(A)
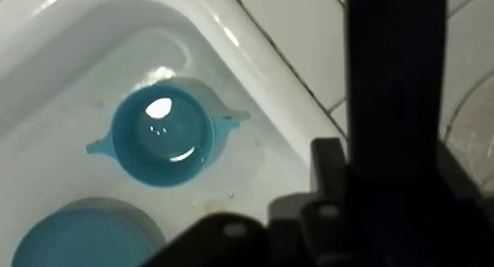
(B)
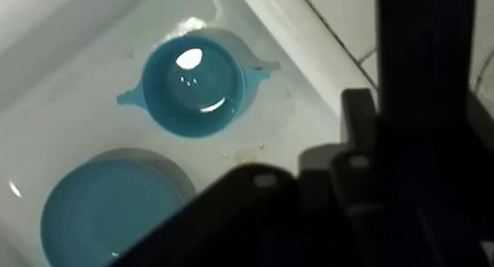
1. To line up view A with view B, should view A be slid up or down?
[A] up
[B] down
A
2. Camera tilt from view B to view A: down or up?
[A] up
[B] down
A
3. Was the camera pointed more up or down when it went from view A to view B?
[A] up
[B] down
B
